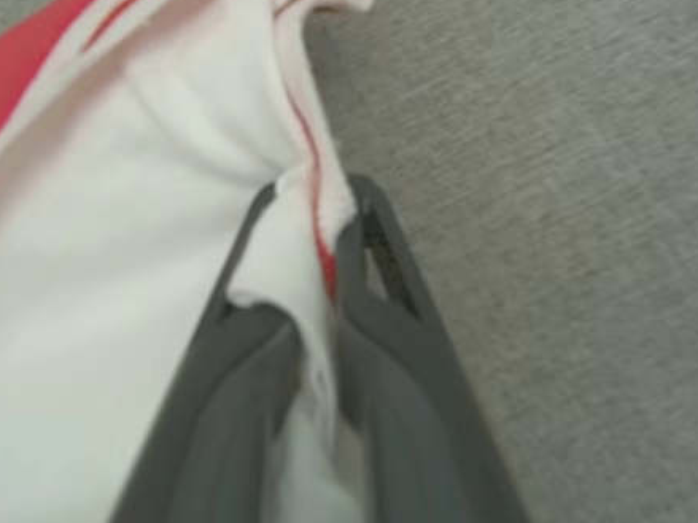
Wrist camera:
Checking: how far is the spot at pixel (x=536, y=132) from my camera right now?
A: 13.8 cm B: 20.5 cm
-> A
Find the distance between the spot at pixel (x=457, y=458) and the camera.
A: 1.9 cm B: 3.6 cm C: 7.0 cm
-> C
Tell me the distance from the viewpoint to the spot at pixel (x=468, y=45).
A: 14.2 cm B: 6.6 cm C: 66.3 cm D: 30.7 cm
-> A
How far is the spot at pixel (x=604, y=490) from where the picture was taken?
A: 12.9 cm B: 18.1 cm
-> A
